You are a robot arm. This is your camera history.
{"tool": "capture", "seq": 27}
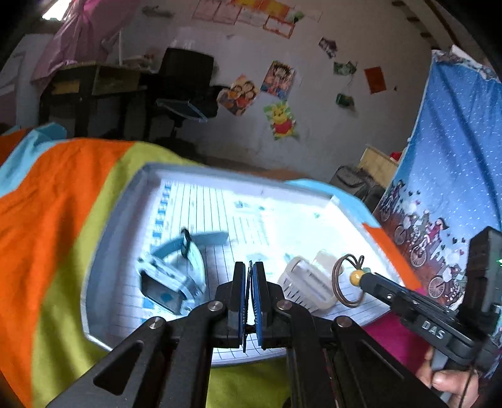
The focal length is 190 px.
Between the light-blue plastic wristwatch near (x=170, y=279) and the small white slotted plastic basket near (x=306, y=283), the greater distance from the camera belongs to the small white slotted plastic basket.
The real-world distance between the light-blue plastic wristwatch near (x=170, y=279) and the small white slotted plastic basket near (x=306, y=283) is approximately 11.7 centimeters.
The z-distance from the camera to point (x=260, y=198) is 32.0 centimeters.
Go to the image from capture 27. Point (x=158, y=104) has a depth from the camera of 98.8 centimeters.
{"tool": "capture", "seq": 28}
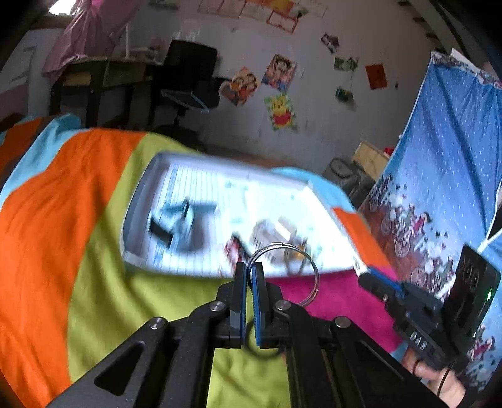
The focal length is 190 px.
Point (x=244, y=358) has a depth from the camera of 15.7 centimeters.
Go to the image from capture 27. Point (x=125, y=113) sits 142.8 centimeters from the camera.
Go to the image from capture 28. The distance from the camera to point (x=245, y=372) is 14.6 centimeters.
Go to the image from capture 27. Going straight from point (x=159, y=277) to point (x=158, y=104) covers 128.0 centimeters.
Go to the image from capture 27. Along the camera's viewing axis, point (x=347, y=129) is 186.6 centimeters out.
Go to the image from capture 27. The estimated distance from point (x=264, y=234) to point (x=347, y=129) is 225.2 centimeters.
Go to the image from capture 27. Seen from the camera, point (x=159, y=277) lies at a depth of 11.5 centimeters.
